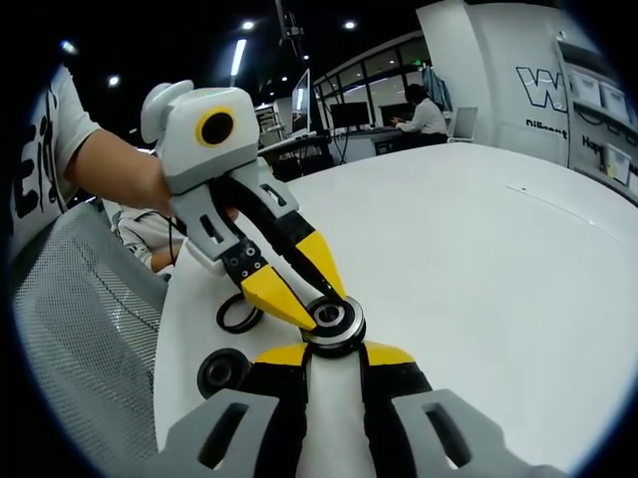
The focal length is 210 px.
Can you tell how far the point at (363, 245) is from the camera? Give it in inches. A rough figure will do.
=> About 9 in
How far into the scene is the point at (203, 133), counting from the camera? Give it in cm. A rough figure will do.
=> About 10 cm
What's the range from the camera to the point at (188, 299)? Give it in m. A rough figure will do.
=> About 0.20 m
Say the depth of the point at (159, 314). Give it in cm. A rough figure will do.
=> About 20 cm
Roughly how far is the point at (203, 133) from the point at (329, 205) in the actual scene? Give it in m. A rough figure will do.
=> About 0.26 m
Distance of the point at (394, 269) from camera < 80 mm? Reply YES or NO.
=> NO
